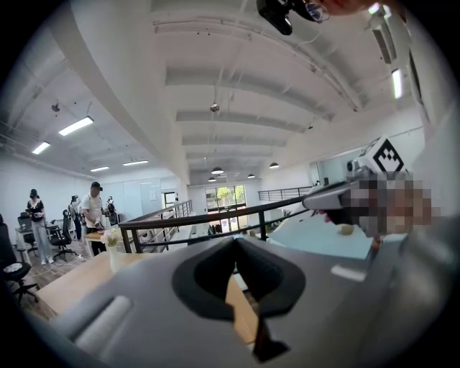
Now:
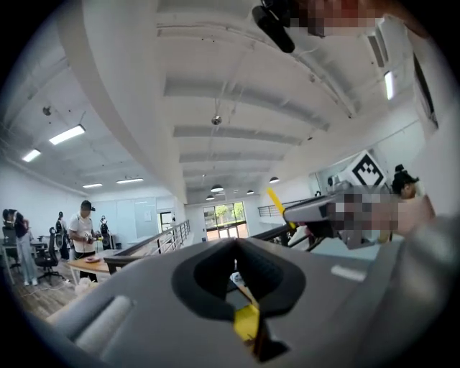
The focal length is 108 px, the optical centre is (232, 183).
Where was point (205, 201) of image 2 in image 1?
[207, 183]
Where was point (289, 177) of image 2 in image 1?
[290, 163]
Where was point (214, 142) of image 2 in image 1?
[216, 126]
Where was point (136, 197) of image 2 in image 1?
[141, 178]
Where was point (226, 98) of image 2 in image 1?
[225, 85]
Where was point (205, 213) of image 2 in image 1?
[208, 195]
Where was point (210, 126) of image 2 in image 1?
[210, 112]
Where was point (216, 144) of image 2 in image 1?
[218, 128]
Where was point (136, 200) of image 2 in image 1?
[142, 181]
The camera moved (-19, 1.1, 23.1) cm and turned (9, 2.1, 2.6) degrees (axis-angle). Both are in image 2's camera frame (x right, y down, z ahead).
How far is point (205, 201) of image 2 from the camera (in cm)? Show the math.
Same point in image 1: (207, 183)
Lens distortion: small
Corrected for the turn = (207, 183) rotated by (-9, -2.1, -2.6) degrees = (203, 201)
Disparity in x = 203 - 205 = -2 px, too small to triangulate
Estimated depth ≈ 699.5 cm
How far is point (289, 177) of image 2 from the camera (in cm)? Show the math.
Same point in image 1: (290, 163)
Lens distortion: too large to triangulate
Estimated depth ≈ 576.5 cm
